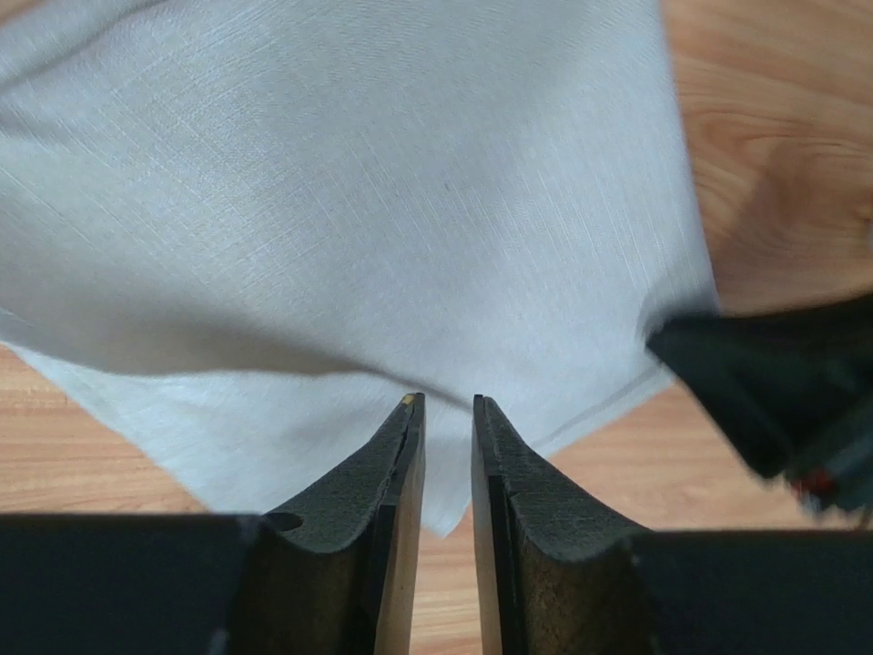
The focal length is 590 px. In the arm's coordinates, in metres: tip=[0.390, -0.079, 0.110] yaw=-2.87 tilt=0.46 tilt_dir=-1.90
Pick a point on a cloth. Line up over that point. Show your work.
Cloth: pixel (287, 210)
Where the gripper would land: (381, 260)
Offset right in the picture ≈ -0.034 m
Offset up in the picture ≈ 0.023 m
Picture right, in the arm's axes = (cos(yaw), sin(yaw)) = (cos(-2.87), sin(-2.87)) = (-0.963, -0.268)
Picture up, in the arm's axes = (-sin(yaw), cos(yaw)) = (0.268, -0.963)
Move = offset right × picture right + offset up × picture up = -0.034 × (-0.963, -0.268) + 0.023 × (0.268, -0.963) = (0.039, -0.013) m
New position = tip + move = (0.390, -0.079) + (0.039, -0.013) = (0.429, -0.092) m
Distance to move = √(0.039² + (-0.013)²) = 0.041 m
Lined up to begin with (within 0.02 m)? 0.041 ≥ 0.02, so no
